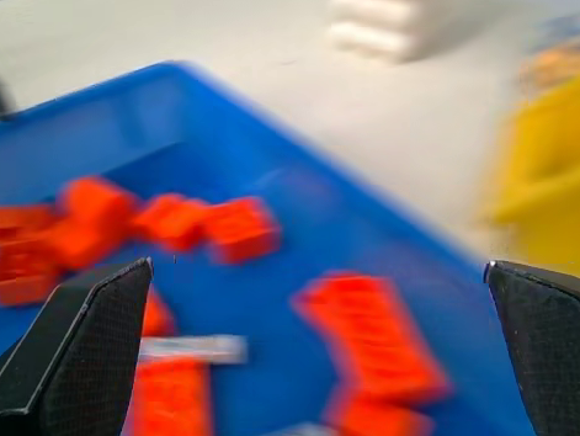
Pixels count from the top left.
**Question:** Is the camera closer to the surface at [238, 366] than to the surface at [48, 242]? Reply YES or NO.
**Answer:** YES

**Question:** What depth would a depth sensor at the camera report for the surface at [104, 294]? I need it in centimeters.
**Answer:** 7.4 cm

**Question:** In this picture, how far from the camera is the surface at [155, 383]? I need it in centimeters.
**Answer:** 20.7 cm

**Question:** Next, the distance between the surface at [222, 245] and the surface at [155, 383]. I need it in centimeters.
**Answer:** 8.4 cm

